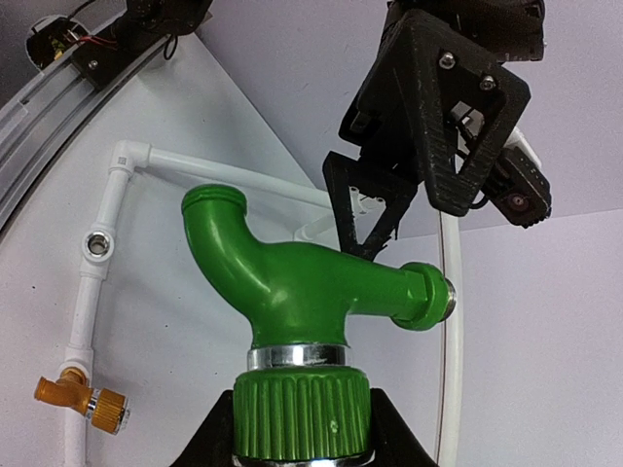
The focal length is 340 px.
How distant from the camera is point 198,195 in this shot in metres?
0.087

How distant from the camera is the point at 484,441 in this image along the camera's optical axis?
523 millimetres

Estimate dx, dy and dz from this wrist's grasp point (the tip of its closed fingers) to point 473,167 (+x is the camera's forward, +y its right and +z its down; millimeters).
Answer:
(20, 61, -76)

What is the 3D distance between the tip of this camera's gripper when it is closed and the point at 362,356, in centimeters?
75.5

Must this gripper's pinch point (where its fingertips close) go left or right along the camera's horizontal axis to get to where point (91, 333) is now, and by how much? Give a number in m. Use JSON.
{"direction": "left", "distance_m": 0.245}

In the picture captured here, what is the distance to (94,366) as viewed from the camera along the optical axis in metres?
0.332

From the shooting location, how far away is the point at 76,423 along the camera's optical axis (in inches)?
10.83

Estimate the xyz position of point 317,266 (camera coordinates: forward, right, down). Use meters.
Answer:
(0.092, 0.004, 0.009)

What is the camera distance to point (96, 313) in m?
0.349

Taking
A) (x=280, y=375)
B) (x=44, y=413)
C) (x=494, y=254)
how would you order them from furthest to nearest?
(x=494, y=254) → (x=44, y=413) → (x=280, y=375)

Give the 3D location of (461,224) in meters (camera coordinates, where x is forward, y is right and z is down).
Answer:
(0.836, 0.424, -0.028)

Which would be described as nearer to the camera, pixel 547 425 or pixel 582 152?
pixel 547 425

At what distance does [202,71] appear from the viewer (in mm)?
540

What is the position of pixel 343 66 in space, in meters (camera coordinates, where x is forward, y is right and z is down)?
(0.564, 0.071, -0.310)

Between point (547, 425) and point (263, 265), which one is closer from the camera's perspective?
point (263, 265)

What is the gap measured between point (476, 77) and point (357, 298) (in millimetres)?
105

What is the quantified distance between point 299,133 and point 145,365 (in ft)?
1.824

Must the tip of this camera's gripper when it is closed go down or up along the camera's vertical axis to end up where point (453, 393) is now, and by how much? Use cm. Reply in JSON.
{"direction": "down", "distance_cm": 10.9}

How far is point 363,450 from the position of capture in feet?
0.206

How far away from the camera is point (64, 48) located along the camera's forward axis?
1.029 ft

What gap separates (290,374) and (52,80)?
446 millimetres

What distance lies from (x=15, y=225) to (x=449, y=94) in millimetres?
411

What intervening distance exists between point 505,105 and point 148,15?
402 mm

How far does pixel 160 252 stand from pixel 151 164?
122 millimetres

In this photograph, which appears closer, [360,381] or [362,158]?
[360,381]

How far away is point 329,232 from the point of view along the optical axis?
0.835 meters

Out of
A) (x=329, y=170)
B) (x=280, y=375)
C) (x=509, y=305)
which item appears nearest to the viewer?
(x=280, y=375)
